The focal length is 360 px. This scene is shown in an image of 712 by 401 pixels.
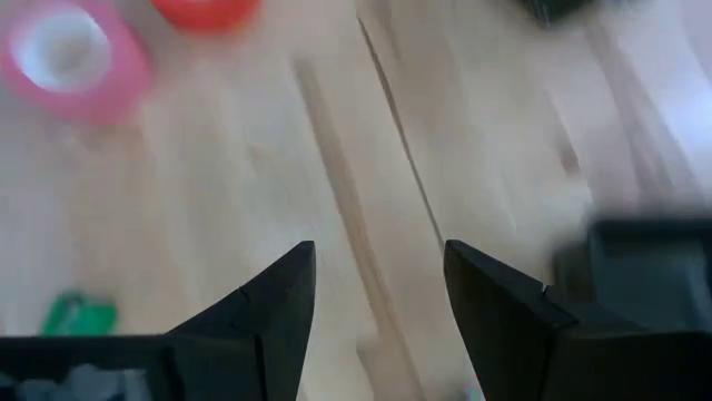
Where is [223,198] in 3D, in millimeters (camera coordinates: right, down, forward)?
(-69, -1, 192)

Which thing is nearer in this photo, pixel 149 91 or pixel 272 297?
pixel 272 297

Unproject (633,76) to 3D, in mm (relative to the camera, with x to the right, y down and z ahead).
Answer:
(158, -70, 202)

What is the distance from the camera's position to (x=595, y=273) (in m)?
0.141

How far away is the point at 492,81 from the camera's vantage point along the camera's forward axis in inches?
7.92

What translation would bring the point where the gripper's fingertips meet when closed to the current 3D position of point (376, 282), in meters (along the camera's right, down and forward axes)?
(0.001, 0.024, 0.077)

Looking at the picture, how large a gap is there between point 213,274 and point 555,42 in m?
0.227

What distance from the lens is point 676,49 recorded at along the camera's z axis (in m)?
0.205

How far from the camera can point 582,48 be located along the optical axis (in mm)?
204

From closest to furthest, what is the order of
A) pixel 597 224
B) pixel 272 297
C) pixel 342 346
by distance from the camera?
pixel 272 297
pixel 597 224
pixel 342 346

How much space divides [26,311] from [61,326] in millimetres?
31

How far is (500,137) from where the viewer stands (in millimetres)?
197

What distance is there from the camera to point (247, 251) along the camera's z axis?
18.8 centimetres

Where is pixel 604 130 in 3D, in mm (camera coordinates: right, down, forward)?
(138, -38, 198)

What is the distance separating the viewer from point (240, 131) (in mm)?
197

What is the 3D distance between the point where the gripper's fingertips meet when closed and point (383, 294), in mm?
82

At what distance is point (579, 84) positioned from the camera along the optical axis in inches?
7.93

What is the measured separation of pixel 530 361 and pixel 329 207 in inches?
5.22

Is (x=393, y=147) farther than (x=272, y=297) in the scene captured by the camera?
Yes

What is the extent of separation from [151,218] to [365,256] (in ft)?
0.374

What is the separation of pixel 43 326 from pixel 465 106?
248 mm

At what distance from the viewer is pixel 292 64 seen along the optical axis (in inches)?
7.96

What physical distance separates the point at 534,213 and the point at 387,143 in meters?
0.086

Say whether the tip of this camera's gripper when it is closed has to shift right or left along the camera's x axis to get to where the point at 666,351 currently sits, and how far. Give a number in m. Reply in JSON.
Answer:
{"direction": "right", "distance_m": 0.027}

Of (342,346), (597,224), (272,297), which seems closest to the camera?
(272,297)

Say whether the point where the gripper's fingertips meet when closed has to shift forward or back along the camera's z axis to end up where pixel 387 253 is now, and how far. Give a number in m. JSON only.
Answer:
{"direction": "forward", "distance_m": 0.079}
